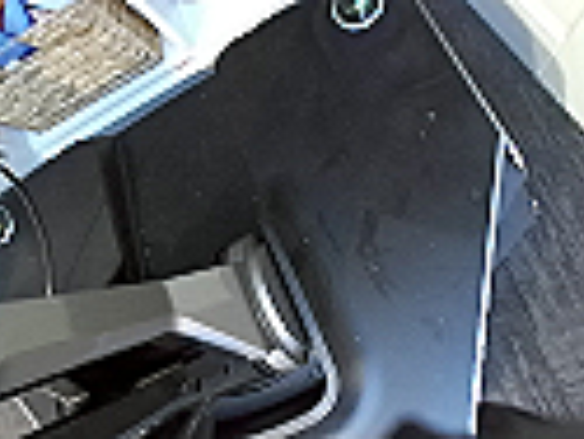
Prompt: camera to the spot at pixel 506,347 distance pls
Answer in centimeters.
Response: 62.6cm

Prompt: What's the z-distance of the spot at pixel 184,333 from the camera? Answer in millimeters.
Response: 265mm

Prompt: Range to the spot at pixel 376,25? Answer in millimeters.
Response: 434mm

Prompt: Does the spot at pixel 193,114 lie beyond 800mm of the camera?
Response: no

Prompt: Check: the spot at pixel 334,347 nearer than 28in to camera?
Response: yes

